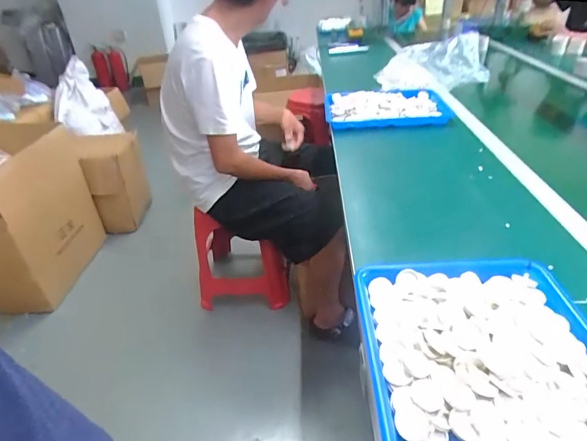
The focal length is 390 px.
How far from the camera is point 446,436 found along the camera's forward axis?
36.7cm

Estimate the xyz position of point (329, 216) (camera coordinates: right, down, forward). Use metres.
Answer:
(0.109, -0.011, 1.183)

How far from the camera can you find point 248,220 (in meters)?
1.268

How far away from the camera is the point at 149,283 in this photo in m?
2.000

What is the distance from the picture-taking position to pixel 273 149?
4.253ft

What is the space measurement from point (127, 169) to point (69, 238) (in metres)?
0.375

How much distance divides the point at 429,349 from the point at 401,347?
0.029 meters

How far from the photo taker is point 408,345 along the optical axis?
0.438 metres

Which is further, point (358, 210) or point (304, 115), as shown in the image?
point (304, 115)

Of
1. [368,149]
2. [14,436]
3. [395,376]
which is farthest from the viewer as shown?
[368,149]

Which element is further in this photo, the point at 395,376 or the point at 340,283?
the point at 340,283

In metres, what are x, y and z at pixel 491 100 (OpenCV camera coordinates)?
(0.890, -0.540, 1.766)

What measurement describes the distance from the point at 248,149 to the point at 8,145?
97.7cm

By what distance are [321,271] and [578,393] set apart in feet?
3.131

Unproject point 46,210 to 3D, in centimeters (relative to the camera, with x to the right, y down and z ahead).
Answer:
(-99.7, -4.1, 158.1)

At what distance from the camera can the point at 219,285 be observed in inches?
60.40

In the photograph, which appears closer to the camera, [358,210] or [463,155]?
[463,155]

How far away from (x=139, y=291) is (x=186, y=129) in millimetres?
1136

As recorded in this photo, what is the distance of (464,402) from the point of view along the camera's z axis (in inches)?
15.05

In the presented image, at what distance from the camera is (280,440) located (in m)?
1.087

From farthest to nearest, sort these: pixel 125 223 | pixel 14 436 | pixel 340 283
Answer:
pixel 125 223, pixel 340 283, pixel 14 436

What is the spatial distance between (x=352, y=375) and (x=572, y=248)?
664mm

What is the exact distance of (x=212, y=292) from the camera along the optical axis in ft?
5.028
